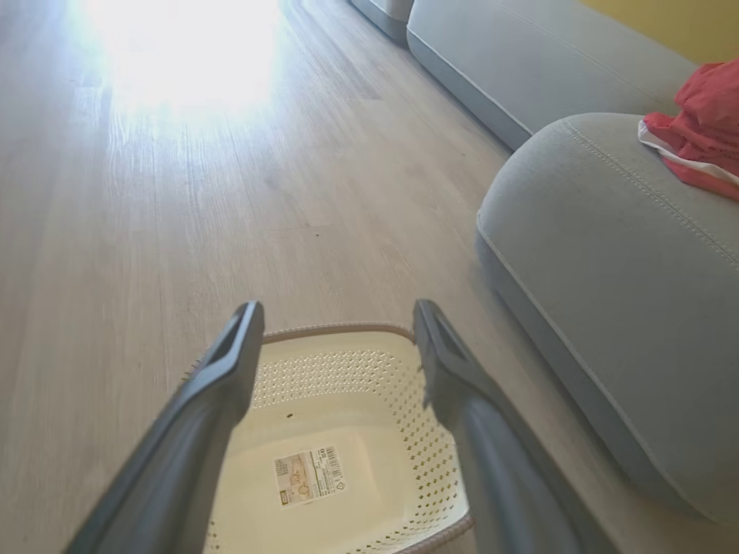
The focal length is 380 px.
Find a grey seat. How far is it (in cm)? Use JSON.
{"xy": [673, 293], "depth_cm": 42.1}
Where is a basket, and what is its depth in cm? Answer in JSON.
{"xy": [341, 479], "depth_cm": 46.9}
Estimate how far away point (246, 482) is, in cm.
44.8
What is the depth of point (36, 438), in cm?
44.4
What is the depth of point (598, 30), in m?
1.049
